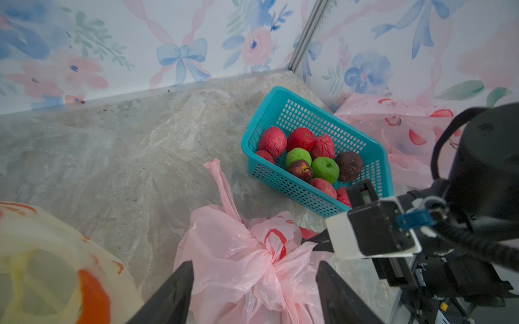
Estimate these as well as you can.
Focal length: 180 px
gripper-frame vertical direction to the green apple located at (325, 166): down
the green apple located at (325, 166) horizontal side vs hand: right
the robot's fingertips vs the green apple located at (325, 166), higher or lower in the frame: lower
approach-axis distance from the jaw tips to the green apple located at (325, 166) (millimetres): 328
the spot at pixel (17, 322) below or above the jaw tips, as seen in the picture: below
